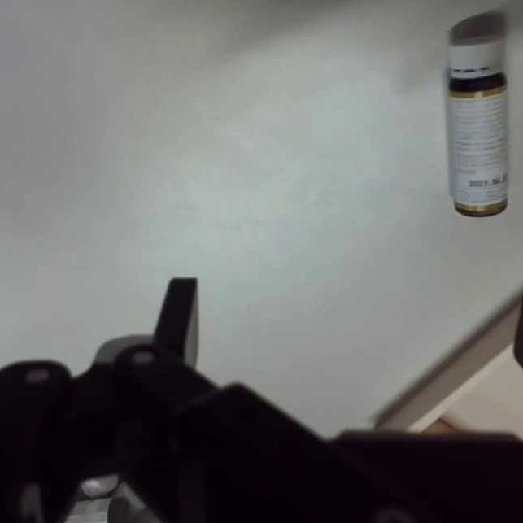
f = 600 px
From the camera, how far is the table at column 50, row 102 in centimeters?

The table is at a depth of 30.2 cm.

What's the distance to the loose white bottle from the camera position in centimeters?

Looking through the camera, the loose white bottle is about 27.1 cm away.

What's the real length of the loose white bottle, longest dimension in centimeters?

The real-world length of the loose white bottle comes to approximately 9.0 cm.

